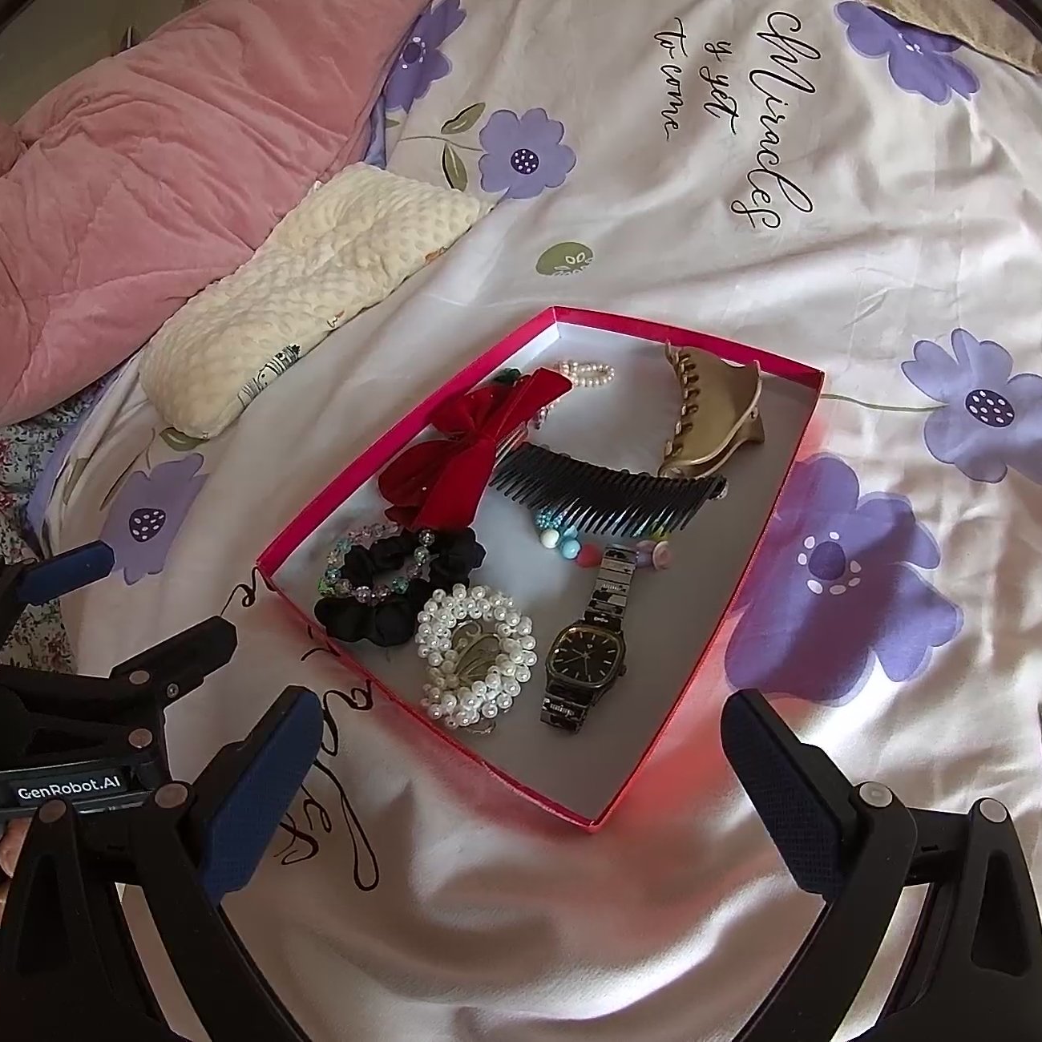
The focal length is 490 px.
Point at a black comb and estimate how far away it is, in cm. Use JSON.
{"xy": [603, 501], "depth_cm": 23.0}
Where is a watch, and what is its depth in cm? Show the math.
Pixel: (585, 656)
Edges: (570, 625), (624, 656)
Size in pixels = sqrt((624 - 570)^2 + (656 - 625)^2) = 62 px
Real size ≈ 2.6 cm
Distance from the camera = focal length * real size / size in pixels = 490 * 2.6 / 62 = 20.5 cm
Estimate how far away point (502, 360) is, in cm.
33.4
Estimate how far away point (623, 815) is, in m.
0.160
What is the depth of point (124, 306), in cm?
36.8
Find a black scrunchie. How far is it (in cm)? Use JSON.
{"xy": [385, 623], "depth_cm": 21.7}
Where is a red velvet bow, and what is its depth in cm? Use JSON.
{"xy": [434, 486], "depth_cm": 23.3}
